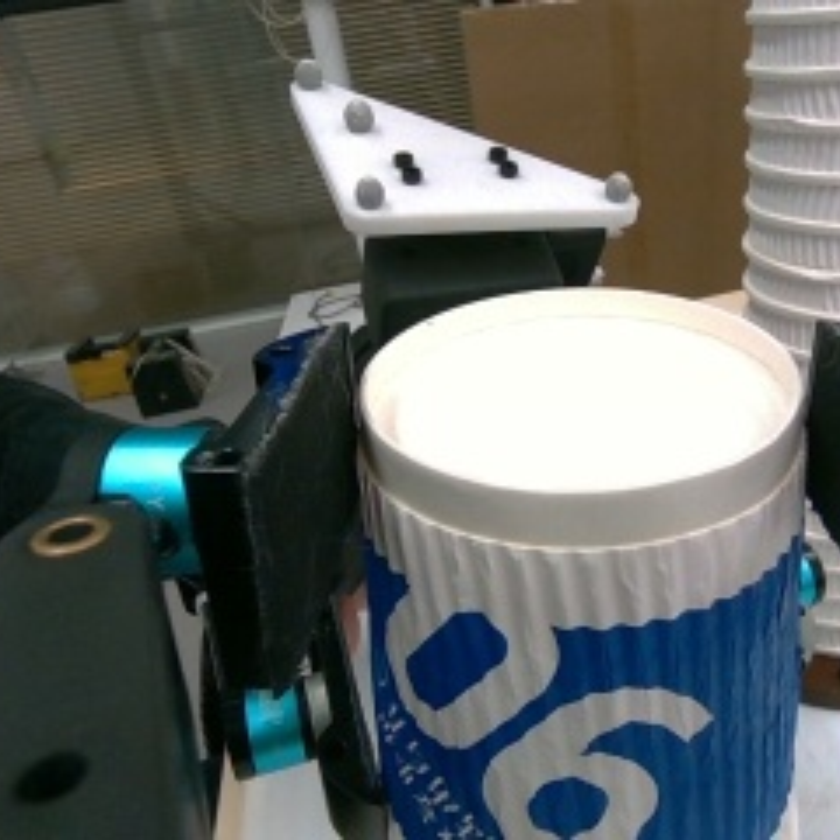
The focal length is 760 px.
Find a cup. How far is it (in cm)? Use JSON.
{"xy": [586, 614], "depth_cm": 8.3}
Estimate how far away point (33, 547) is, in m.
0.068
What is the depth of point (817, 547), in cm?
28.4
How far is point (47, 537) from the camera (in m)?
0.070
